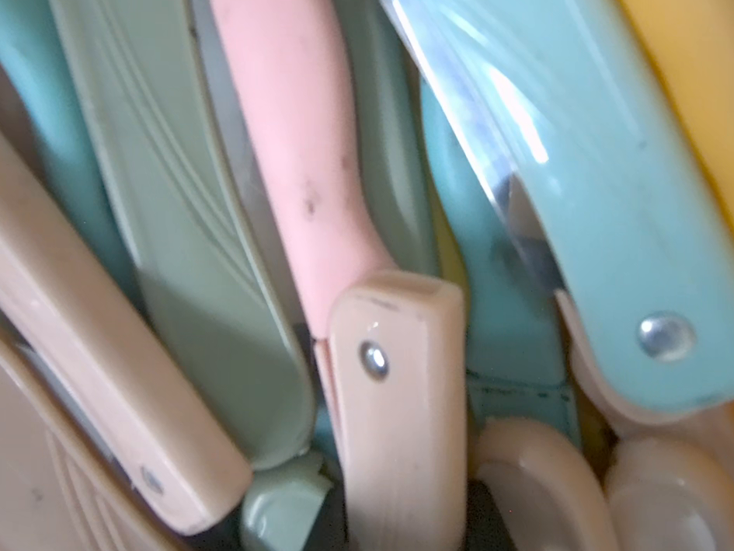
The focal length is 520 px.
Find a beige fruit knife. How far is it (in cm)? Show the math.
Location: (398, 378)
Edge pixels: (344, 484), (466, 480)
Span in pixels = sqrt((466 - 344)^2 + (484 - 480)^2) = 122 px
Physical span: about 1.8 cm
Distance from the camera = focal length * physical span / span in pixels = 520 * 1.8 / 122 = 7.7 cm
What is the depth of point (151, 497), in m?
0.08
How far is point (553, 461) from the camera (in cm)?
8.7
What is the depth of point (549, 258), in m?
0.07
